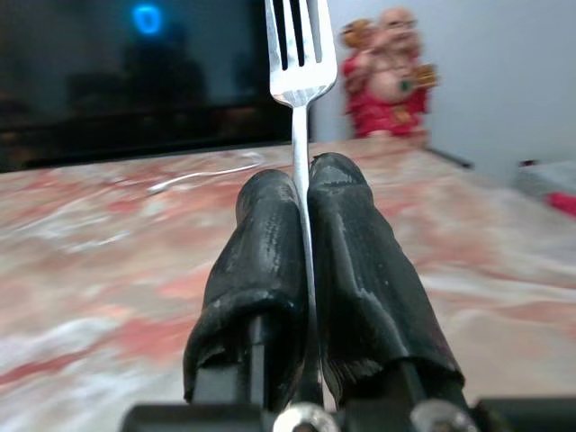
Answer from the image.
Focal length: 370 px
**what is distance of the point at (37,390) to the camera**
22.2 cm.

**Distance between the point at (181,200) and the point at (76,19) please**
69.7 cm.

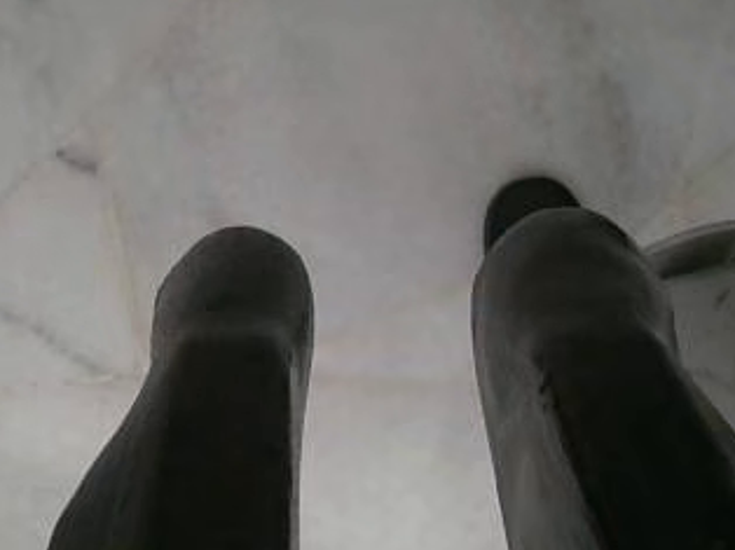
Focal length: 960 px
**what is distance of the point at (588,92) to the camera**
57.2 cm.

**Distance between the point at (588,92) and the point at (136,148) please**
28.0 cm.

